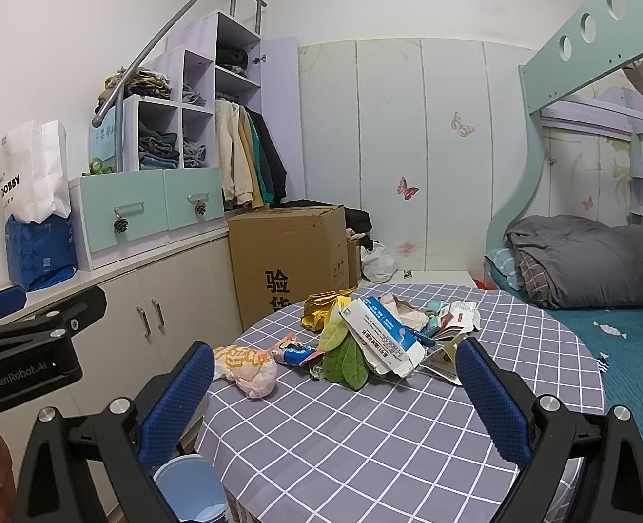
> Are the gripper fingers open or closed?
Open, spread wide apart
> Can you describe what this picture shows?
A bedroom seen from between black and blue gripper fingers, with a pile of mixed packaging on a table covered in a grey checked cloth, open shelves of clothes on the left and a bed on the right.
> Am I right that the blue-and-white carton located at (382, 333) is closer to the camera than point (228, 264), or not? Return a boolean.
True
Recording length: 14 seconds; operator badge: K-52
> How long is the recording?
14 seconds
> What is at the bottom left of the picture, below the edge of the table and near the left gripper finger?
It is a light blue bucket or bin.
> What's the extra depth of point (563, 210) beyond the grey quilt located at (586, 262)?
Approximately 48.8 centimetres.
> Can you tell how far point (289, 449) is from the camera?
Close to 24.9 centimetres.
> distance from the blue-and-white carton located at (382, 333) to point (443, 308)?
22.6 centimetres or so.
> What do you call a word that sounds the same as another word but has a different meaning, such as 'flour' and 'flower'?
It is called a homophone.
